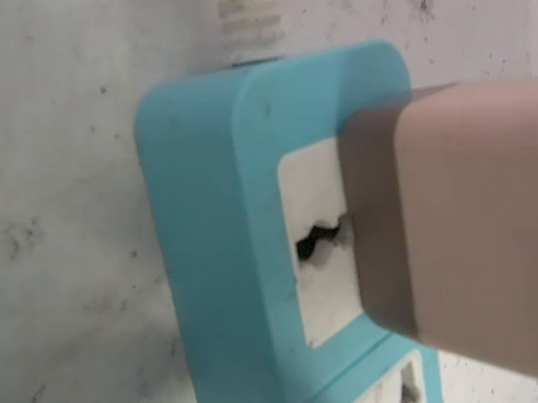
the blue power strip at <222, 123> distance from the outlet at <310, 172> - 1.8 centimeters
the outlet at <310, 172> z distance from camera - 8.6 centimeters
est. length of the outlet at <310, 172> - 3.4 centimeters
